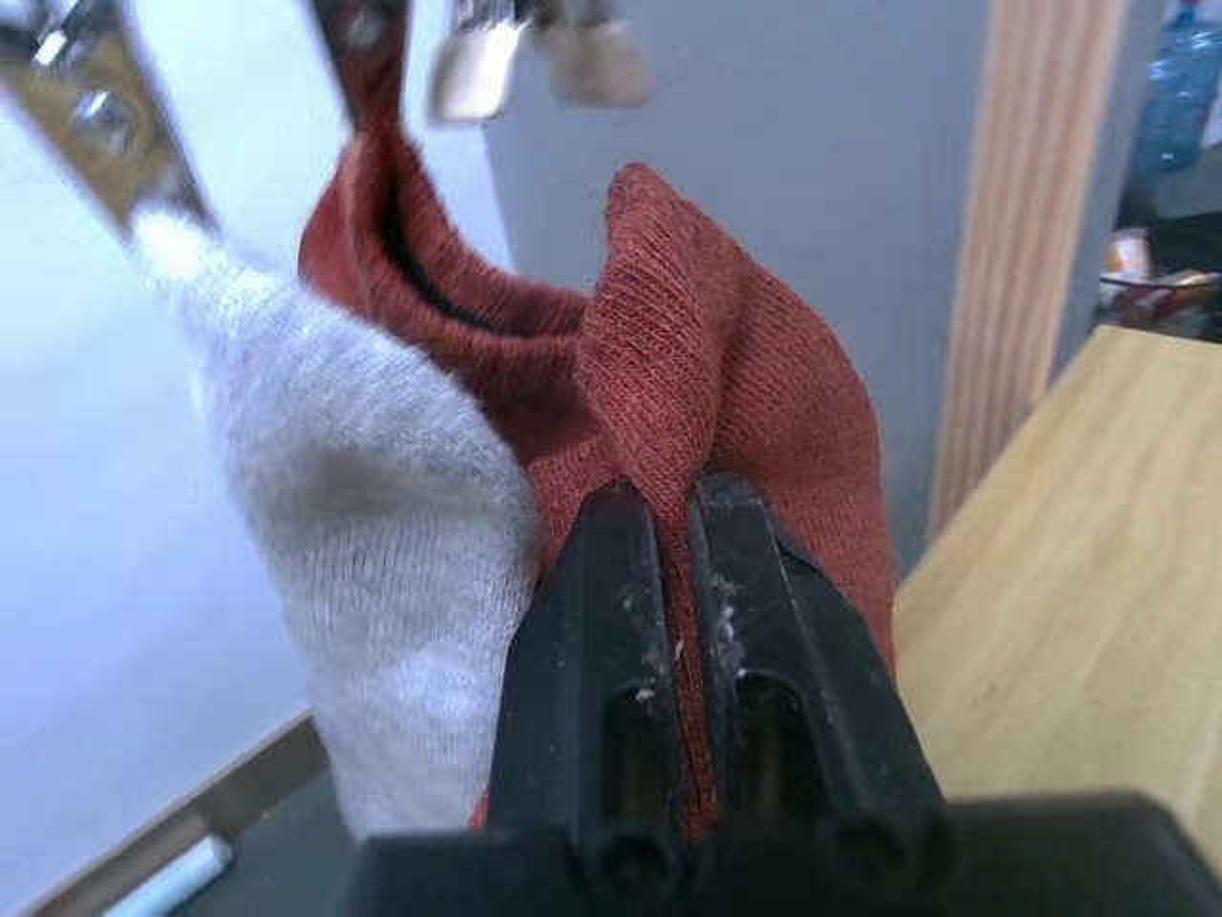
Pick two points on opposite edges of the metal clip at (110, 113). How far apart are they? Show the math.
Physical size ~ 1.6 cm
Edges: (49, 139), (157, 95)
Apparent size = sqrt((157 - 49)**2 + (139 - 95)**2) = 117 px
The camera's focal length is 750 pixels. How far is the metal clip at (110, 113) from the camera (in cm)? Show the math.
Depth = focal length * physical size / apparent size = 750 * 1.6 / 117 = 10.3 cm
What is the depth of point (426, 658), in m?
0.10
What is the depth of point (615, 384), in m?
0.09
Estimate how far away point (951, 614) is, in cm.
27.2
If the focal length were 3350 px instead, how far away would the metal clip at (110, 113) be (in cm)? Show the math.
Depth = focal length * physical size / apparent size = 3350 * 1.6 / 117 = 45.8 cm
